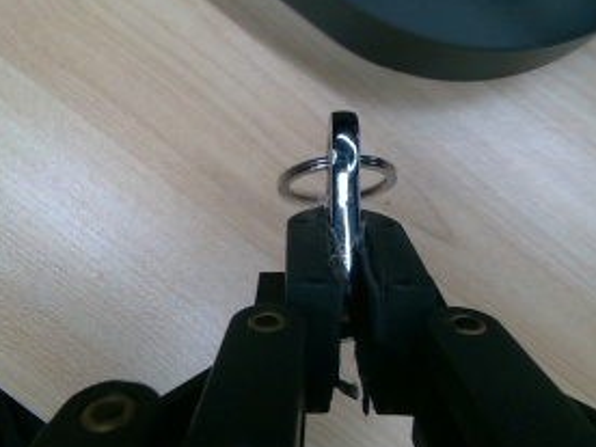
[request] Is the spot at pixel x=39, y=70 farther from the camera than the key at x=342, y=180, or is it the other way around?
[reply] The spot at pixel x=39, y=70.
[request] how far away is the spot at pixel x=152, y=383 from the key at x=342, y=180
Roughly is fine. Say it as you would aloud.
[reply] Four inches.
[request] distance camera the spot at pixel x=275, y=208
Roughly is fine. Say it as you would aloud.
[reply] Six inches.
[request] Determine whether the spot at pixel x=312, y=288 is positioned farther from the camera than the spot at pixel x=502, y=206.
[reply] No.
